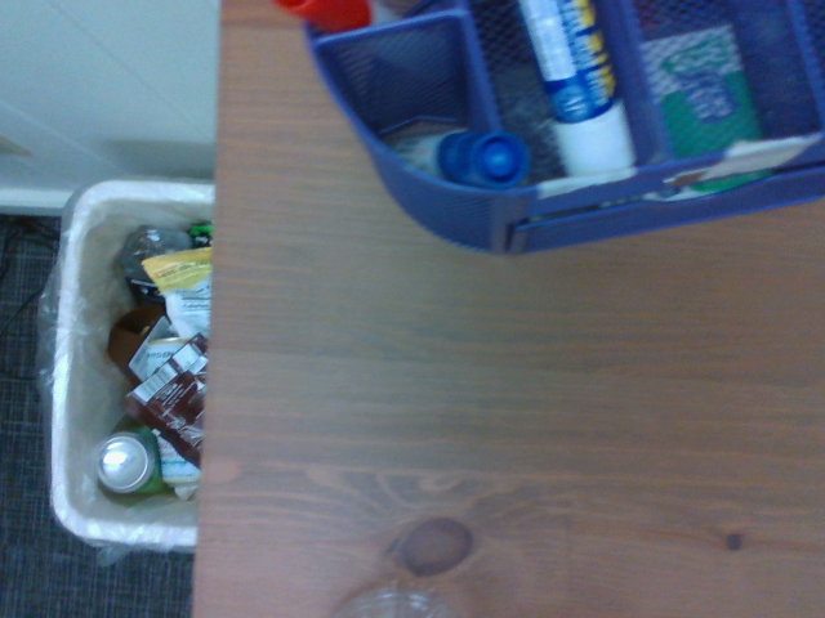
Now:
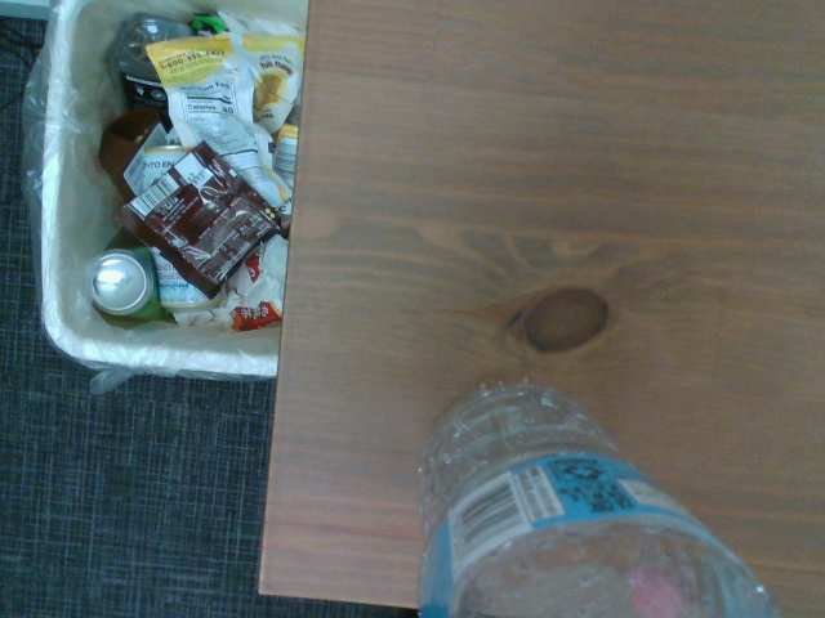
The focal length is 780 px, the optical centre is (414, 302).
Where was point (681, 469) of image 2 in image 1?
out of view
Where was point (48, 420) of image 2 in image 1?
[70, 581]
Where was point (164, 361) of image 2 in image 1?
[159, 537]
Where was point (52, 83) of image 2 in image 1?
[62, 294]
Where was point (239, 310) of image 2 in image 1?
hidden
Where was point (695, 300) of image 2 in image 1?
[542, 525]
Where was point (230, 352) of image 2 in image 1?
hidden
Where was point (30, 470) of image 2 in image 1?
out of view
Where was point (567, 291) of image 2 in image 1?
[434, 521]
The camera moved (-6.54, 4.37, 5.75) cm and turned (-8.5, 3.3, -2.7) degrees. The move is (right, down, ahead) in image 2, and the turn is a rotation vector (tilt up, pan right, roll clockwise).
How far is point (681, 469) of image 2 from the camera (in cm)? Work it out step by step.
Same point in image 1: out of view, so can't triangulate
Depth ≈ 26.9 cm
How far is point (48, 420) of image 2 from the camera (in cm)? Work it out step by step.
Same point in image 1: (70, 581)
Lens distortion: small
Corrected for the turn = (70, 581) rotated by (8.5, -3.3, 2.7) degrees = (20, 445)
Disparity in x = 20 − 48 = -28 px
Pixels from centre = 20 − 414 = -394 px
Depth = (focal length × move right − pixels from centre × move ahead) ÷ disparity = (780 × (-6.54) − (-394) × 5.75) ÷ (-28) = (-5101.2 − (-2265.5)) ÷ (-28) = -2835.7 ÷ (-28) = 101.3 cm
